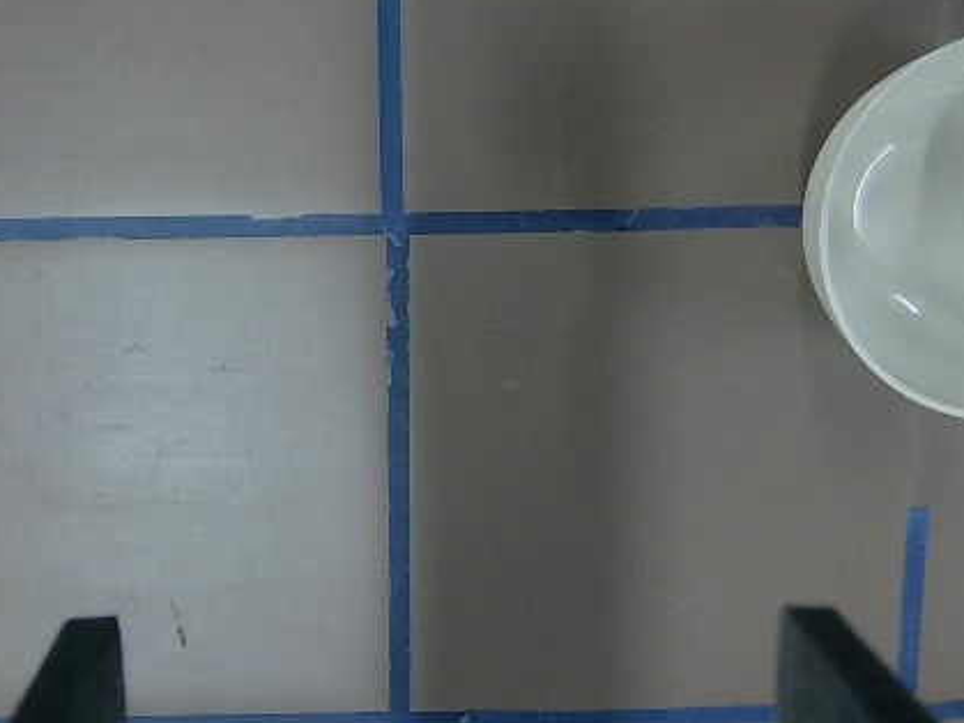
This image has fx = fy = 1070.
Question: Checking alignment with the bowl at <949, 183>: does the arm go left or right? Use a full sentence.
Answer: To center on the bowl at <949, 183>, the arm must translate right.

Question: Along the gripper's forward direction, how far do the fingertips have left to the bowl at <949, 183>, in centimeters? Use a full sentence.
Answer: The along-axis distance from the fingertips to the bowl at <949, 183> works out to 31.4 centimeters.

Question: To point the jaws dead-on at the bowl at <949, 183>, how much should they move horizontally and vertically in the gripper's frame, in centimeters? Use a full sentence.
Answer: To center the bowl at <949, 183> on the tool axis, the gripper moves 24.2 centimeters right and 5.2 centimeters up.

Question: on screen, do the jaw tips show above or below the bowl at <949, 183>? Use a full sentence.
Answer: In the photo, the jaw tips are below the bowl at <949, 183>.

